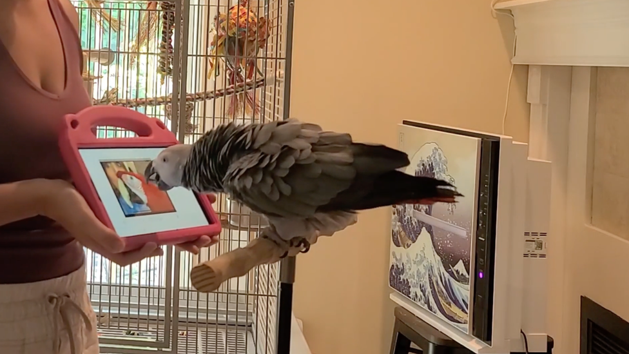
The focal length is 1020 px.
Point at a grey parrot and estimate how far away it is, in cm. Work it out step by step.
Position in the image: (296, 175)
Opposite edges: (152, 162), (459, 193)
Span in the image = sqrt((459 - 152)**2 + (193 - 162)**2) = 309 px
Real span ~ 30.7 cm
Depth = focal length * real span / span in the image = 1020 * 30.7 / 309 = 101.3 cm
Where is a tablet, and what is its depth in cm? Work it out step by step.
Position in the image: (128, 182)
Opposite edges: (69, 115), (190, 240)
Span in the image = sqrt((190 - 69)**2 + (240 - 115)**2) = 174 px
Real span ~ 20.1 cm
Depth = focal length * real span / span in the image = 1020 * 20.1 / 174 = 117.8 cm
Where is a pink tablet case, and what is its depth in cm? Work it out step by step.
Position in the image: (145, 138)
Opposite edges: (77, 115), (194, 238)
Span in the image = sqrt((194 - 77)**2 + (238 - 115)**2) = 170 px
Real span ~ 19.7 cm
Depth = focal length * real span / span in the image = 1020 * 19.7 / 170 = 118.2 cm
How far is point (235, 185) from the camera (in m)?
1.022
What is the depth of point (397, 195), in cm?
99.3
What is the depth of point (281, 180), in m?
1.002
